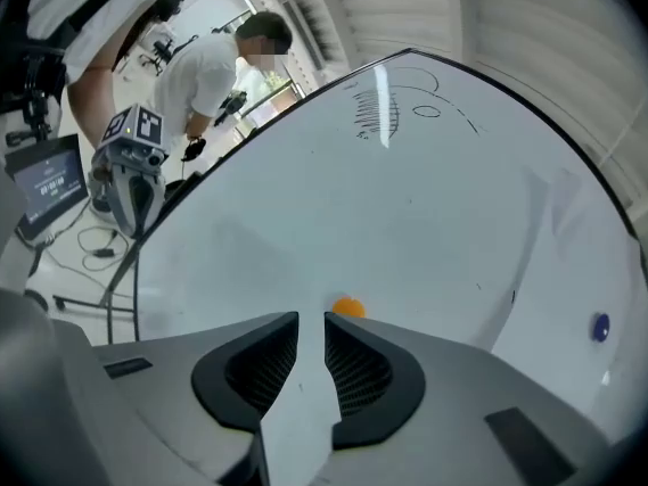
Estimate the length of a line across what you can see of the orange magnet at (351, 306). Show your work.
True size ≈ 3.1 cm
Edge pixels: (333, 304), (365, 308)
Size in pixels = √((365 − 333)² + (308 − 304)²) = 32 px
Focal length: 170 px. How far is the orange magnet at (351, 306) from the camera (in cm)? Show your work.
Distance = focal length × true size / size in pixels = 170 × 3.1 / 32 = 16.5 cm
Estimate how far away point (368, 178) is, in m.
0.200
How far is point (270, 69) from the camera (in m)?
3.291
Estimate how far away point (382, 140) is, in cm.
21.2
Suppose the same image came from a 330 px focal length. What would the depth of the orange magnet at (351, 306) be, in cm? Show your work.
Distance = focal length × true size / size in pixels = 330 × 3.1 / 32 = 32.0 cm
